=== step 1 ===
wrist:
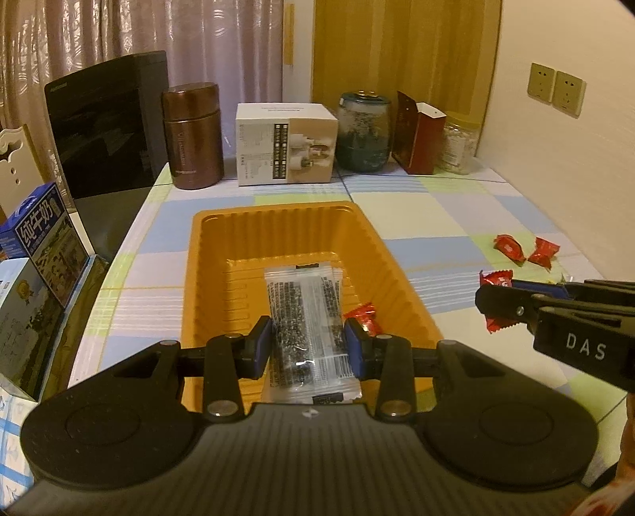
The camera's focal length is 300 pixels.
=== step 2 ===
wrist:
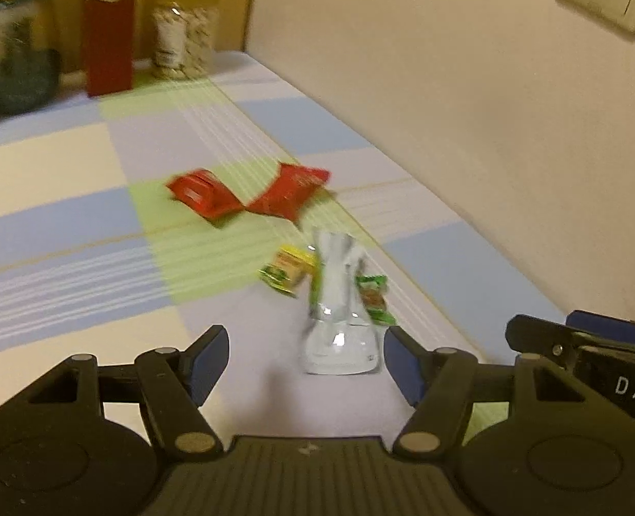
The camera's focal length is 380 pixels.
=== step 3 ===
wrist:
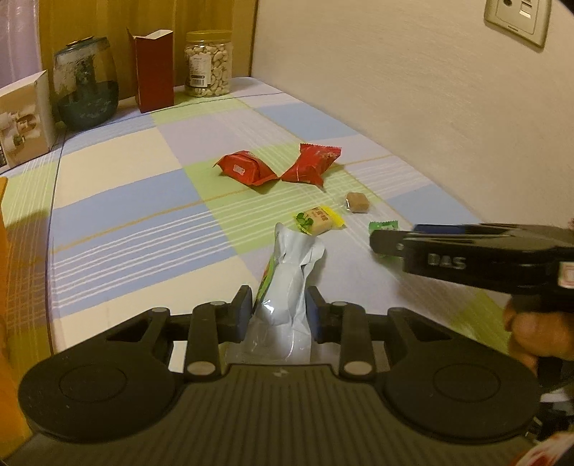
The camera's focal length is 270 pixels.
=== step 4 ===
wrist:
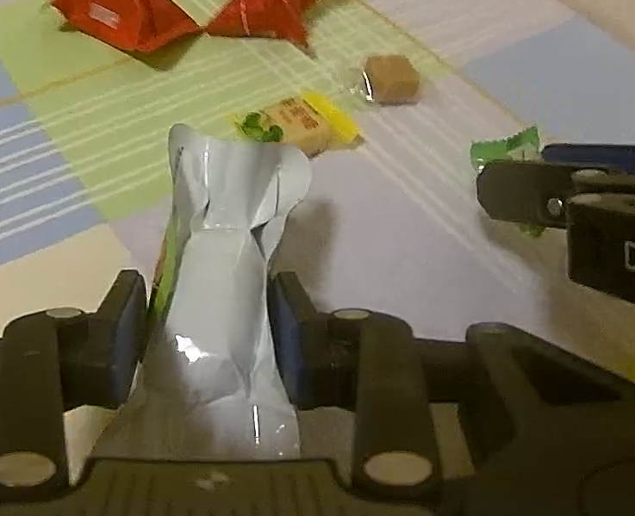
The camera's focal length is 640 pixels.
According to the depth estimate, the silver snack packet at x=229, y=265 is 0.150 m from the camera.
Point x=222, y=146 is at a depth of 0.164 m.
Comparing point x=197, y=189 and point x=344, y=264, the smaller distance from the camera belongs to point x=197, y=189.
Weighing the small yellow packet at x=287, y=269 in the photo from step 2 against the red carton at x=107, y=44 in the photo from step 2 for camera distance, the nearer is the small yellow packet.
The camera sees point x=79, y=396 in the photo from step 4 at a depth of 0.100 m.
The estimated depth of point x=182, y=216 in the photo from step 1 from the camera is 0.460 m.
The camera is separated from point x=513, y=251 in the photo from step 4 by 0.230 m.
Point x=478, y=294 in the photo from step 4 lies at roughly 0.218 m from the camera.
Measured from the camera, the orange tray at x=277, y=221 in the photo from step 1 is 0.372 m away.
